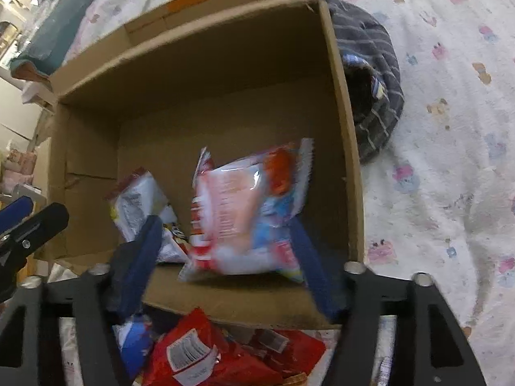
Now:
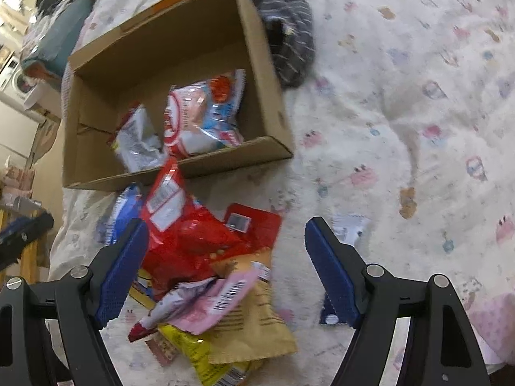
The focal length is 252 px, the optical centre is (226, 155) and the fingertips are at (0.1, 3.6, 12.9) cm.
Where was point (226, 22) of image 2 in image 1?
[292, 55]
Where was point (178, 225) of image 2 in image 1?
[207, 380]
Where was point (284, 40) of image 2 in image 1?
[374, 106]
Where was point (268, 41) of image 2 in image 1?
[350, 103]
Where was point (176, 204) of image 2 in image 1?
[206, 366]
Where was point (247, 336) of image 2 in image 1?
out of view
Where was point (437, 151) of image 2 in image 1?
[504, 289]
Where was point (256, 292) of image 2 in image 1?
out of view
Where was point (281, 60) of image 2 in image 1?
[362, 133]
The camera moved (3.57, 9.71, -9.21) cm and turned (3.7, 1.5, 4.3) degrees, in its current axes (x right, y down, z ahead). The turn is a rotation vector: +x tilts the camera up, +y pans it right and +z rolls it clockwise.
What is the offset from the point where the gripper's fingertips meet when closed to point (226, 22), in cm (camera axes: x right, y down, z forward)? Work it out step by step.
In image 1: (292, 55)
Lens distortion: too large to triangulate
Depth ≈ 28.2 cm
Right of the camera ≈ 0.0 cm
Down from the camera ≈ -16.6 cm
Offset = (right, down, depth) - fingertips = (0.0, -16.6, 28.2) - (0.1, 3.6, 12.9) = (-0.1, -20.2, 15.3) cm
Is that point where the fingertips would close? no
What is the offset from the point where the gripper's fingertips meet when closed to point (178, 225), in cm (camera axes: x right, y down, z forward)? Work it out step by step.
In image 1: (207, 380)
Lens distortion: too large to triangulate
Depth ≈ 19.8 cm
Right of the camera ≈ -3.9 cm
Down from the camera ≈ 5.7 cm
Offset = (right, down, depth) - fingertips = (-3.9, 5.7, 19.8) - (0.1, 3.6, 12.9) = (-4.0, 2.1, 6.9) cm
Is that point where the fingertips would close? no
